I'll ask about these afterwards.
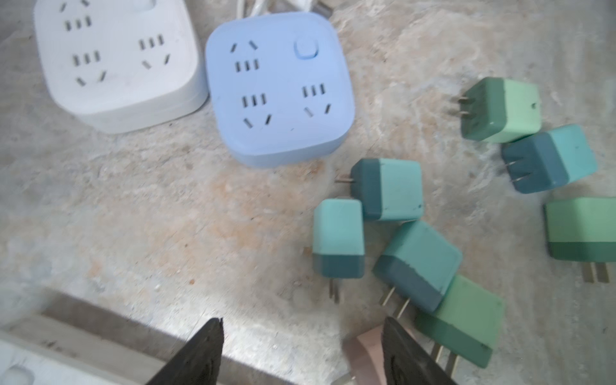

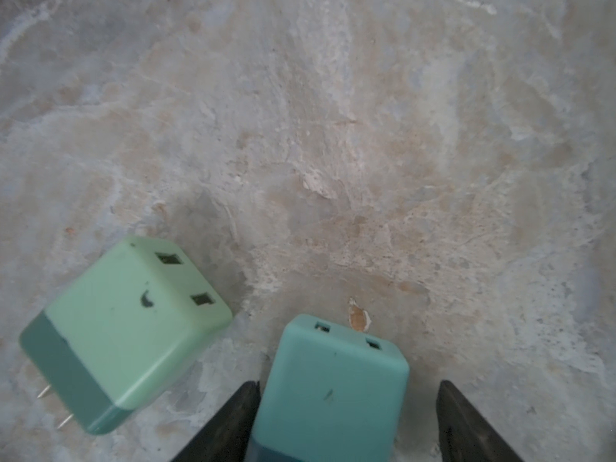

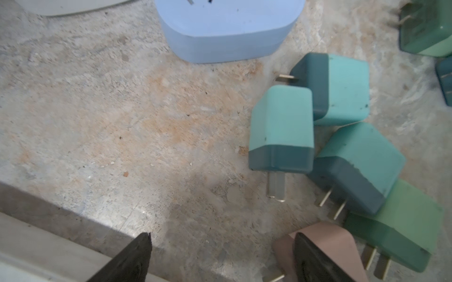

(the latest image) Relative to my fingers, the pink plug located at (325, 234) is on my right.
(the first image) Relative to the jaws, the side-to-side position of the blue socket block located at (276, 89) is 1.2 cm to the left.
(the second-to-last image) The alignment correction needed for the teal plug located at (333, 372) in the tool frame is 0.1 cm to the left and 2.3 cm up.
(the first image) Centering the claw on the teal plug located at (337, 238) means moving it 2.6 cm to the right and 1.3 cm up.
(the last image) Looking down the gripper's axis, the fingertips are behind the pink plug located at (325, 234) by 0.8 cm.
